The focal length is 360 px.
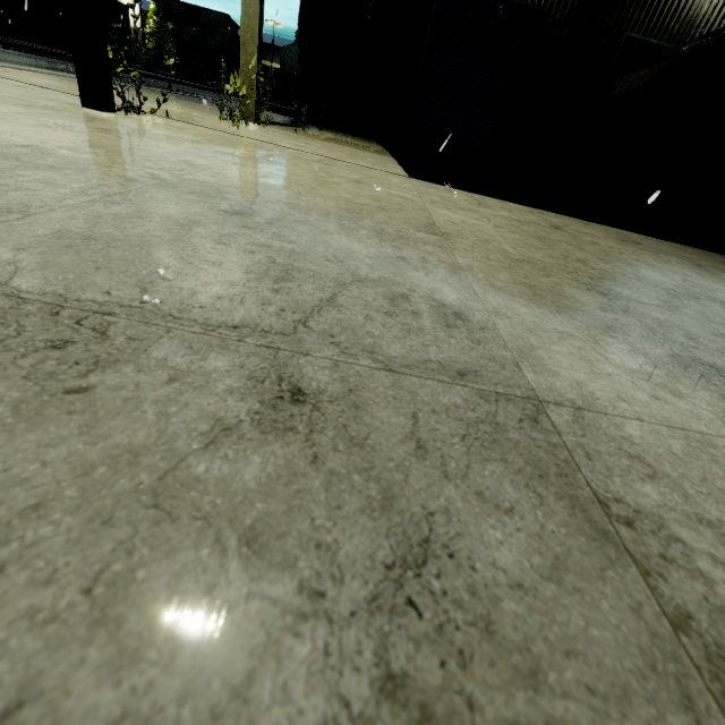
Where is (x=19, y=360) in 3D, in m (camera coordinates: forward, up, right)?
(0.51, 0.00, -0.48)

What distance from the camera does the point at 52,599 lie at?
0.30 meters

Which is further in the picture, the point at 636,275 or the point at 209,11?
the point at 209,11

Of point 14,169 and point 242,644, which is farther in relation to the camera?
point 14,169

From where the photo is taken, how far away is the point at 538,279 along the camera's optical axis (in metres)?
1.49

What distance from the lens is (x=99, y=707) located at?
0.84 ft

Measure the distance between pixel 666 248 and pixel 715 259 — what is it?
56cm

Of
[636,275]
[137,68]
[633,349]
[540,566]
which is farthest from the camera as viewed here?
[137,68]

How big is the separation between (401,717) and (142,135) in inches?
124

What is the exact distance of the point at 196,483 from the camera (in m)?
0.41

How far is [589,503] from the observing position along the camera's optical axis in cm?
52

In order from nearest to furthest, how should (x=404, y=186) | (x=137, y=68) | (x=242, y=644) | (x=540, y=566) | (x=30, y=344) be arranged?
(x=242, y=644), (x=540, y=566), (x=30, y=344), (x=404, y=186), (x=137, y=68)

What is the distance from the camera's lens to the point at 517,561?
0.42 meters

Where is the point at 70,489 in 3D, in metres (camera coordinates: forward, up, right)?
(0.38, -0.13, -0.30)

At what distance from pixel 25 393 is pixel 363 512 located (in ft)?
1.50

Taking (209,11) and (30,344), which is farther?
(209,11)

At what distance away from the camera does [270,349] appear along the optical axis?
66cm

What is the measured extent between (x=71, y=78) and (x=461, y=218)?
6587 mm

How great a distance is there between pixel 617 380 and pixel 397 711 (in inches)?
33.7

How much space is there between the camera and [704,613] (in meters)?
0.41

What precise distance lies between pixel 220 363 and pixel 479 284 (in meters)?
0.96

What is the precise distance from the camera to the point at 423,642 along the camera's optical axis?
33 cm

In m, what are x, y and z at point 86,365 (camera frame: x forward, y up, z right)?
(0.53, 0.00, -0.40)
